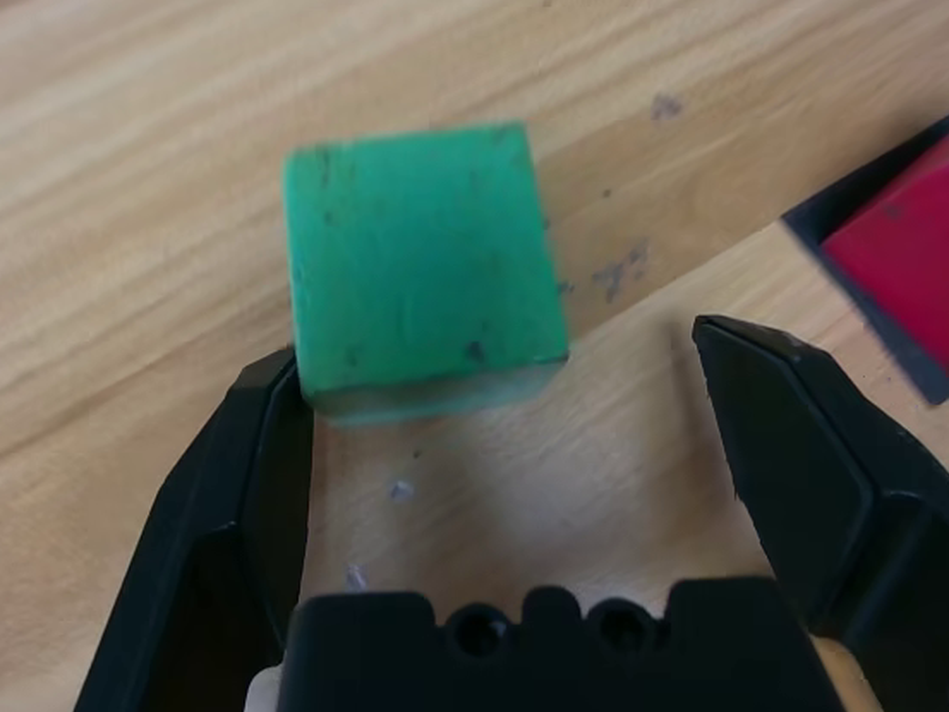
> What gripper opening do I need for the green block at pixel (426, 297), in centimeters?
4.2
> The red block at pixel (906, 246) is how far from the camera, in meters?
0.130
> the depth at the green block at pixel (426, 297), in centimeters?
11.1
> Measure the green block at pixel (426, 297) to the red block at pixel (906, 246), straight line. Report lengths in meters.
0.094
